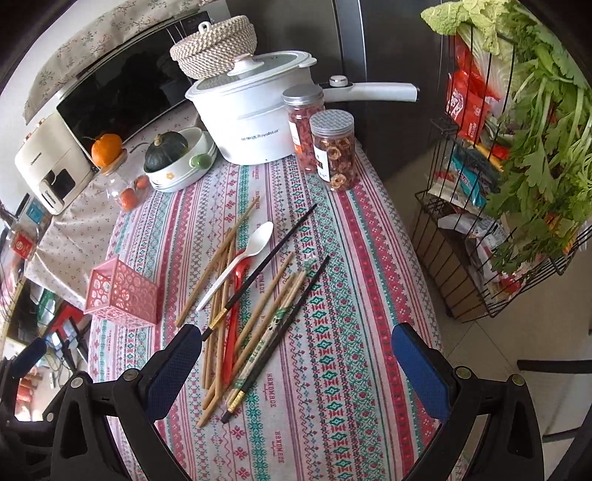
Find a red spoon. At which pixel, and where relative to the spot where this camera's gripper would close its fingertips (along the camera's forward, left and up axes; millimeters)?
(231,333), offset (131, 81, -53)

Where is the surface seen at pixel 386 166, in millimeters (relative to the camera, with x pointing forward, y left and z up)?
(659, -289, 305)

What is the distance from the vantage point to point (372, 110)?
444mm

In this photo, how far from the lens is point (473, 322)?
1.523 feet

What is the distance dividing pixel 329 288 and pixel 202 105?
13.55 inches

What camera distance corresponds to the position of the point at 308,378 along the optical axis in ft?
0.734

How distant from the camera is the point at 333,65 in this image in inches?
15.46

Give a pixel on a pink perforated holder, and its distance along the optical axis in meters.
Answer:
(122, 292), 0.233 meters

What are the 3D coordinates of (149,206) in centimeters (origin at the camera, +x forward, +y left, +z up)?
(41.9, 32.9, 11.9)

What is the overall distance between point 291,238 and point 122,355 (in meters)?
0.341

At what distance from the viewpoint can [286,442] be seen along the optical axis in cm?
18.9

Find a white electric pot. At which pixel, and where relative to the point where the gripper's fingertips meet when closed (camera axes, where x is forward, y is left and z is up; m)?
[252,114], offset (0.161, 0.070, 0.258)

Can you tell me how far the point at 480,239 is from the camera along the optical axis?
0.281 meters

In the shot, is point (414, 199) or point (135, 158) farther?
point (414, 199)

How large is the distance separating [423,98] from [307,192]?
1.930ft

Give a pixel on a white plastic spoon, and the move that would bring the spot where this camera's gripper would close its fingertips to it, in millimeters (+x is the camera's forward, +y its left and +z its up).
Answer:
(259, 239), offset (185, 54, 65)

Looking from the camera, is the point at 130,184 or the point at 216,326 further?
the point at 130,184

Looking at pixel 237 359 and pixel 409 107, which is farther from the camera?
pixel 409 107

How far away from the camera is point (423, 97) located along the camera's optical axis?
19.90 inches

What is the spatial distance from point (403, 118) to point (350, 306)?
1.992 ft

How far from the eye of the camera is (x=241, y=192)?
1.234ft
